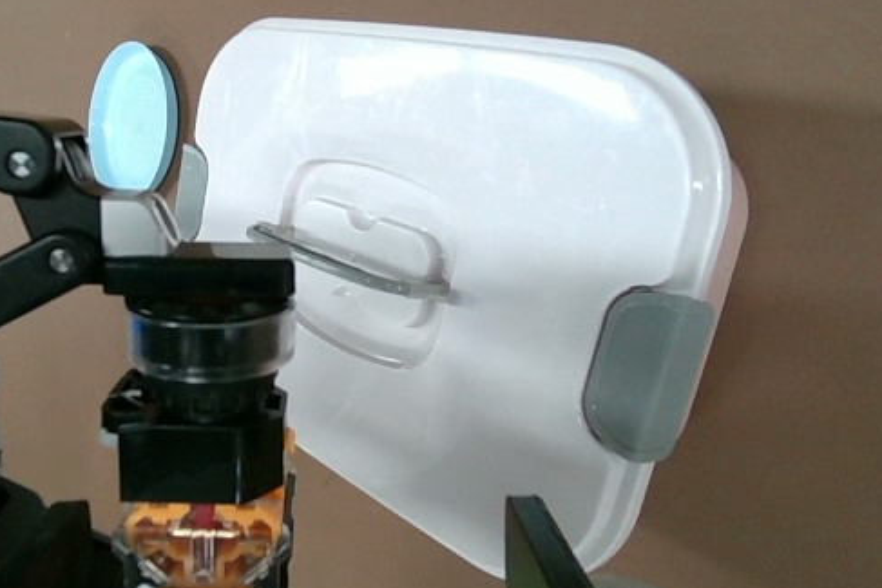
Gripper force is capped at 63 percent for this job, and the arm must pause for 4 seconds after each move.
how far left or right do the fingers have to go to be in line with the point seen at x=200, y=417
left 19 mm
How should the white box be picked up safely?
Make sure the side clips are fastened before lifting it by its handle.
up or down, tool frame, gripper line to the point seen at x=200, y=417, how far
up 29 mm
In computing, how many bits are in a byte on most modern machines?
Eight bits
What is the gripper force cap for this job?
The gripper force is capped at 63 percent.
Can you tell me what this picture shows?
A white lidded storage box with grey side clips sits on a brown surface near a light blue round object, with black mechanical parts in the foreground.
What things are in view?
White lidded box, light blue round object, black mechanical parts
